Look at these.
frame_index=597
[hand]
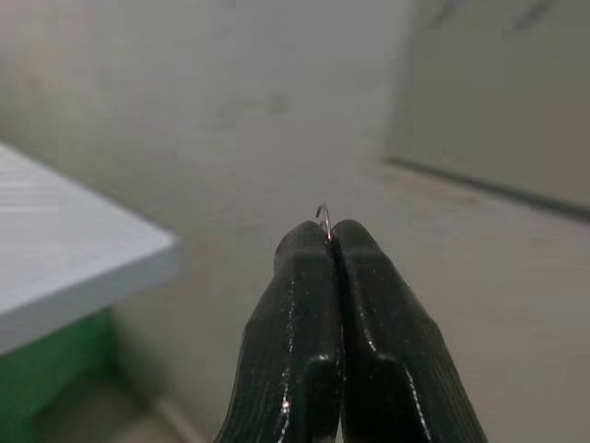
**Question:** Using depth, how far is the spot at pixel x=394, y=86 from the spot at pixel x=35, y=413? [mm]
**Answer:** 1021 millimeters.

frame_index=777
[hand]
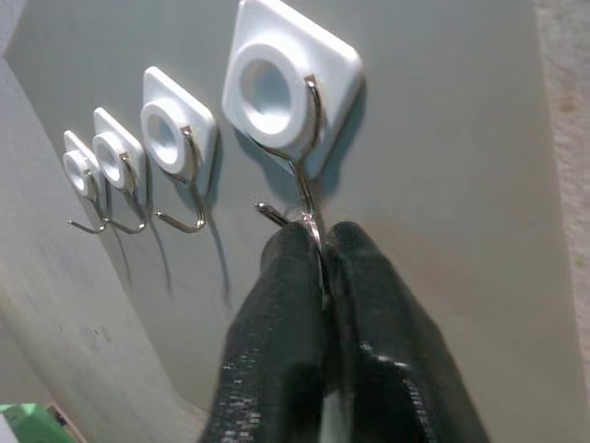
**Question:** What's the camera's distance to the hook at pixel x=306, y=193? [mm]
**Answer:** 113 millimeters.

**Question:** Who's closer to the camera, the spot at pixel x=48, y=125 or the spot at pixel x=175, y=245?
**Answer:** The spot at pixel x=175, y=245.

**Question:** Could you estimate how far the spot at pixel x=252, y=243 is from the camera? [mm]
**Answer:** 147 millimeters.

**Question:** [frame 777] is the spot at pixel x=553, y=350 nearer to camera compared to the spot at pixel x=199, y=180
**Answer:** Yes.

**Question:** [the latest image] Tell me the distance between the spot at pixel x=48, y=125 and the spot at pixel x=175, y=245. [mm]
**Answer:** 133 millimeters.

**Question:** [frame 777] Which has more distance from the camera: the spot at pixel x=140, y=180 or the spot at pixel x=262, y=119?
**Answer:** The spot at pixel x=140, y=180.

